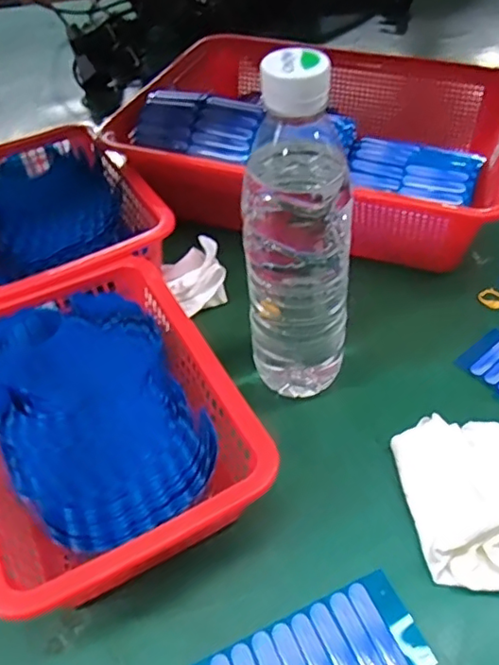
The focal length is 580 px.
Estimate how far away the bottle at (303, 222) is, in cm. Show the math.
Edge pixels: (296, 46), (296, 397)
True size ≈ 21.4 cm
Size in the image = 397 - 46 = 351 px
Depth = focal length · true size / size in the image = 580 · 21.4 / 351 = 35.4 cm
